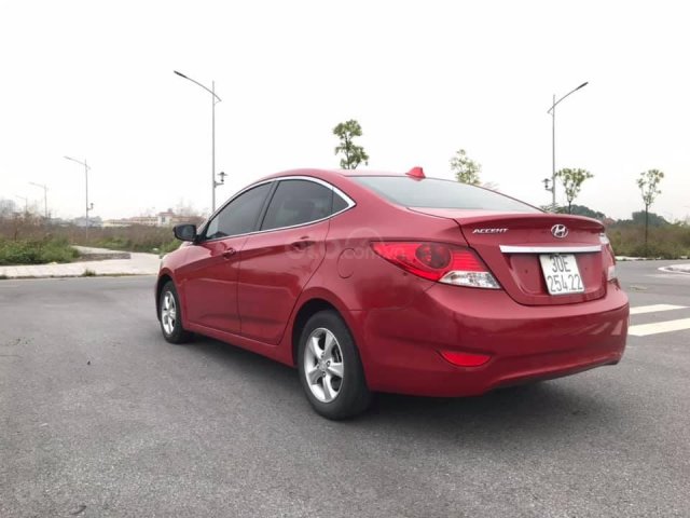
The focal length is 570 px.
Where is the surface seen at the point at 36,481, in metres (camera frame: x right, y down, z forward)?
(-1.42, 1.03, 2.63)

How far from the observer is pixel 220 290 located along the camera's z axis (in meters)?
4.71

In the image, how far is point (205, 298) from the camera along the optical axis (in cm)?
498

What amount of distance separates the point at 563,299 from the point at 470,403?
42.1 inches

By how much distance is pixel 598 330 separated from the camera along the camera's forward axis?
10.5 ft

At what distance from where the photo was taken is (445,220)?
9.82 feet

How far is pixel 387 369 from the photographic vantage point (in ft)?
10.0

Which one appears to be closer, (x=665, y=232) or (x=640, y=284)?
(x=640, y=284)

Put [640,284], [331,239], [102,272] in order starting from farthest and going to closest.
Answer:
[102,272] → [640,284] → [331,239]

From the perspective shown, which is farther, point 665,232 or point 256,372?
point 665,232

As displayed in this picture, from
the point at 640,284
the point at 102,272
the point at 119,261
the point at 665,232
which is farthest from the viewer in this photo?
the point at 665,232

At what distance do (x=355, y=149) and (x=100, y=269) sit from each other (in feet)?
39.0

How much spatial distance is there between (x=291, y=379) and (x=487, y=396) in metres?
1.49

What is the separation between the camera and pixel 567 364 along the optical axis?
3.06 metres

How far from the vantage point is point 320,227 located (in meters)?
3.65

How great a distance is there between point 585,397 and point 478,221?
1796 millimetres

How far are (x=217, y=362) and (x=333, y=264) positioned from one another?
2.16 metres

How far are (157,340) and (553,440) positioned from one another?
14.2 feet

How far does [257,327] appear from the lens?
4145 millimetres

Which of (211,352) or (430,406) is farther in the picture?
(211,352)

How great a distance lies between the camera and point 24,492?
2527 millimetres

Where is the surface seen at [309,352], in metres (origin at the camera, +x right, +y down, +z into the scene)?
(-0.22, 0.59, 3.59)

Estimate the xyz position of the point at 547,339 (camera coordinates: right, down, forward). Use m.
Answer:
(1.04, 0.41, 2.95)
